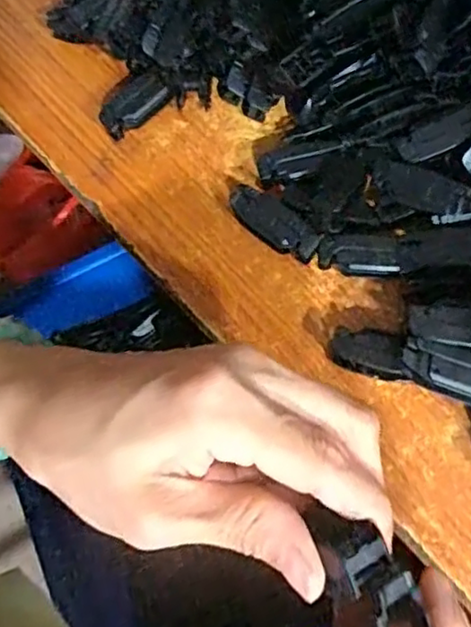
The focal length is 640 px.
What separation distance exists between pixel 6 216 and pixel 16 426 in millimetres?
685

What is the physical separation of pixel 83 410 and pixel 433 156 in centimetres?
18.8

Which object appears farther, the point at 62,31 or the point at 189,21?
the point at 62,31

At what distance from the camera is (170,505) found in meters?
0.204

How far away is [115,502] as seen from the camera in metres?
0.204

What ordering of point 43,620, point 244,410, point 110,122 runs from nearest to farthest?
1. point 244,410
2. point 110,122
3. point 43,620

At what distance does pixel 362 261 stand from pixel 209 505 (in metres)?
0.136

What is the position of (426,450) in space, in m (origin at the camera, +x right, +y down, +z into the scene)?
(0.084, 0.056, 0.291)

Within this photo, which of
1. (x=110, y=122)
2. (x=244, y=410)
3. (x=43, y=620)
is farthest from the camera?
(x=43, y=620)

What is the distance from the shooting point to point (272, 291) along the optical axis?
1.026 feet

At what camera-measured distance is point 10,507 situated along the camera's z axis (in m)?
0.890

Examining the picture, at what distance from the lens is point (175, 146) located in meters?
0.334

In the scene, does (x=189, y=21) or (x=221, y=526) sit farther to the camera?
(x=189, y=21)

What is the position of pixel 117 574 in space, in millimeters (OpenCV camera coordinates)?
(-91, 199, 574)

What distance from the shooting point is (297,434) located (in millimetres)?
198

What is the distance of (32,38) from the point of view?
1.175 feet

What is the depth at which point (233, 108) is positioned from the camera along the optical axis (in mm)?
334

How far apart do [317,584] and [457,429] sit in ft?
0.399

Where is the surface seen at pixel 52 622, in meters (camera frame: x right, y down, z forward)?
(-0.137, 0.227, 0.564)

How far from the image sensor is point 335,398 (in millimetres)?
213

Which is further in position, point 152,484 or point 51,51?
point 51,51

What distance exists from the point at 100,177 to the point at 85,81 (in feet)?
0.204

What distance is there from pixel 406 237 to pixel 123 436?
0.158m
